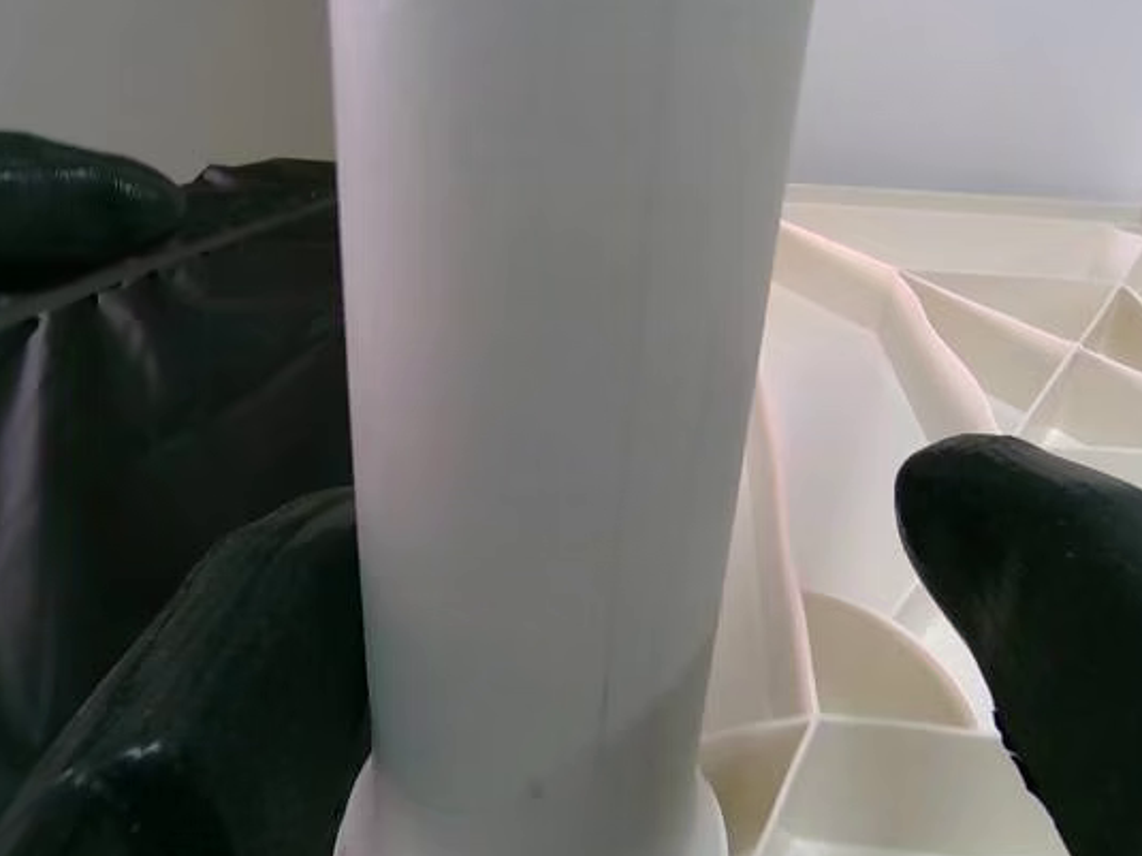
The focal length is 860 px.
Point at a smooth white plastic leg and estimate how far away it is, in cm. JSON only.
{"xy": [568, 82], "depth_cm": 5.6}
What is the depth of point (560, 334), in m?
0.062
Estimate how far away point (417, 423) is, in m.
0.065
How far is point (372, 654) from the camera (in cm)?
7.6
